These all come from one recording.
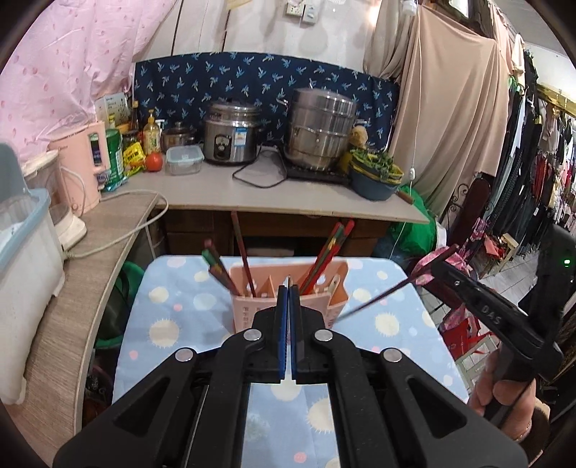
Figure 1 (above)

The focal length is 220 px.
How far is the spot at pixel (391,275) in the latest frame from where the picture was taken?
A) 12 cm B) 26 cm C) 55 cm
C)

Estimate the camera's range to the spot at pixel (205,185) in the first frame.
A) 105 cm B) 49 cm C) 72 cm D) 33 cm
C)

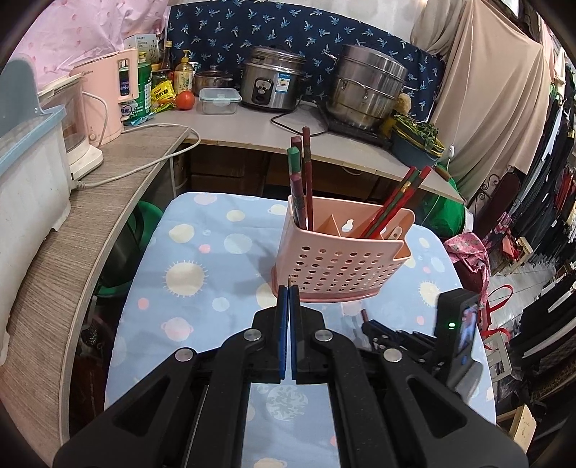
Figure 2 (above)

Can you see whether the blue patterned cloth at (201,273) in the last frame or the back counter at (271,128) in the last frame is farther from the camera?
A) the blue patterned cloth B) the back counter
B)

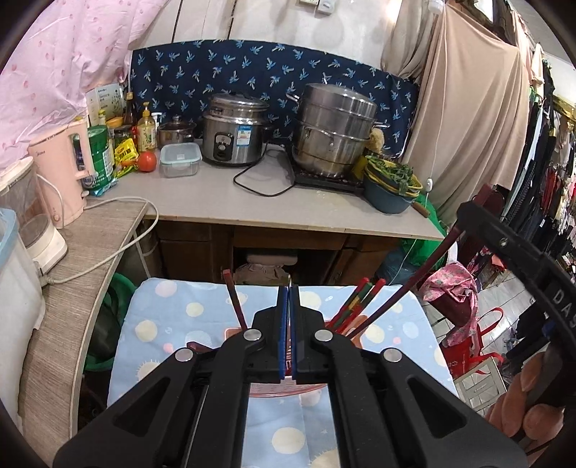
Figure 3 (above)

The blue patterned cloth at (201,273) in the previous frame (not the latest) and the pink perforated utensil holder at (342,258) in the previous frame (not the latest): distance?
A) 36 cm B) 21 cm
B)

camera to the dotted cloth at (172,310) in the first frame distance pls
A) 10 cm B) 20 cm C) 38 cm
C)

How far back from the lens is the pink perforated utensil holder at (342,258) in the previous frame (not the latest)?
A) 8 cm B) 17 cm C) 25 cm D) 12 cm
C)

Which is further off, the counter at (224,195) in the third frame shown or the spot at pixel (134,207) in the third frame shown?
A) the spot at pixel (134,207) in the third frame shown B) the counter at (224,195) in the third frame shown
B)

